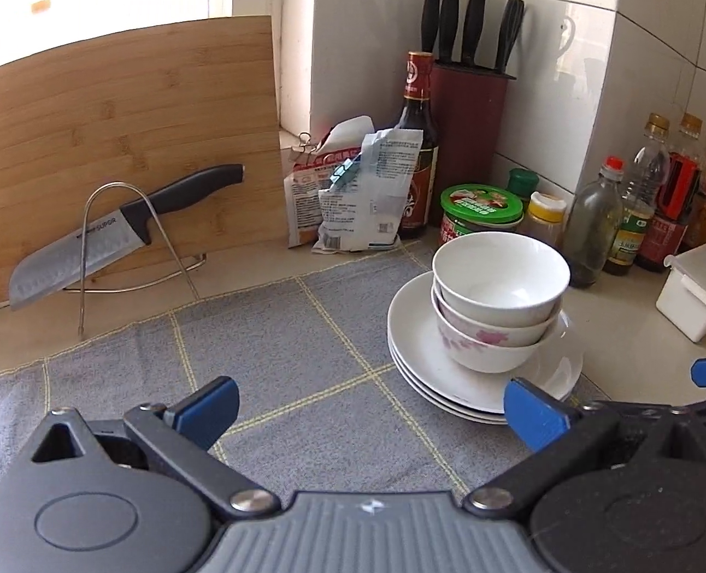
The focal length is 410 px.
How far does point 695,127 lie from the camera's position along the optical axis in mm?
403

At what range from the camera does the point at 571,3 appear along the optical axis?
35.9cm

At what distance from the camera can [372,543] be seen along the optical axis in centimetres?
4.7

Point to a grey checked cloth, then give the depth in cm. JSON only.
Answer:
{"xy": [278, 354], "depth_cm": 37.3}

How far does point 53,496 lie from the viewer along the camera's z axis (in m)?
0.046

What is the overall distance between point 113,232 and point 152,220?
4.3cm

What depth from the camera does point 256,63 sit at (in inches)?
14.86

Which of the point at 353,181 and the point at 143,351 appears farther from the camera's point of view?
the point at 353,181

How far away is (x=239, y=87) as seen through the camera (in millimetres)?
379

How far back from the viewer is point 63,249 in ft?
1.103

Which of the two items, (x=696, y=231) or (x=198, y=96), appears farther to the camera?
(x=696, y=231)

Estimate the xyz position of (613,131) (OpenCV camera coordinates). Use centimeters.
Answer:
(33.2, -20.0, 41.8)

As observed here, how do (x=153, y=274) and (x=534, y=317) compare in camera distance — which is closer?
(x=534, y=317)

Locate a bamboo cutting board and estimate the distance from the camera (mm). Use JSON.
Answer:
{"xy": [125, 136], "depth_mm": 344}

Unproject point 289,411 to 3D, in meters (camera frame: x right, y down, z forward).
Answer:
(-0.053, 0.103, 0.323)

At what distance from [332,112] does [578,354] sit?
421 millimetres

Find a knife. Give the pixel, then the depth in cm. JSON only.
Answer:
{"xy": [119, 229], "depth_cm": 35.7}

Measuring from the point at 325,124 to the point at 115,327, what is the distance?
36.6 cm

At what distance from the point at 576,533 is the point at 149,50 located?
0.465 m

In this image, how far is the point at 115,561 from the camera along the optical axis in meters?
0.038
